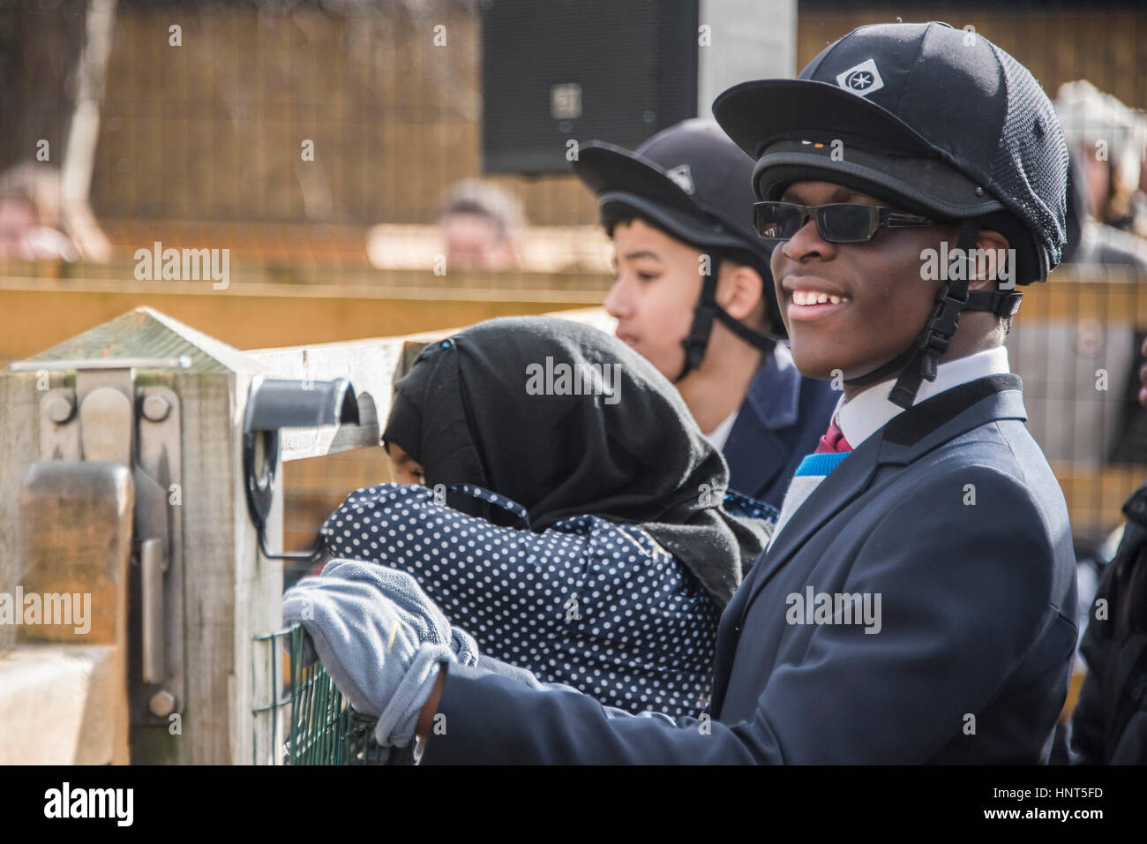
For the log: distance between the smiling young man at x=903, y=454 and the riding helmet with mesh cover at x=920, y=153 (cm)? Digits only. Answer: 21.9
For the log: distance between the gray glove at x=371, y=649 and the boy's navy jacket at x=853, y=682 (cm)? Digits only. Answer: 32.2
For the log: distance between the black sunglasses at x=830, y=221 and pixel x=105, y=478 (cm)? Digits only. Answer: 54.8
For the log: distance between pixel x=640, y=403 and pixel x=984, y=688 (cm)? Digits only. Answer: 44.1
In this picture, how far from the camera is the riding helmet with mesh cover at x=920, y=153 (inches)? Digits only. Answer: 56.3
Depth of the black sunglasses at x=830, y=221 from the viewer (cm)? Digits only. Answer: 144.2
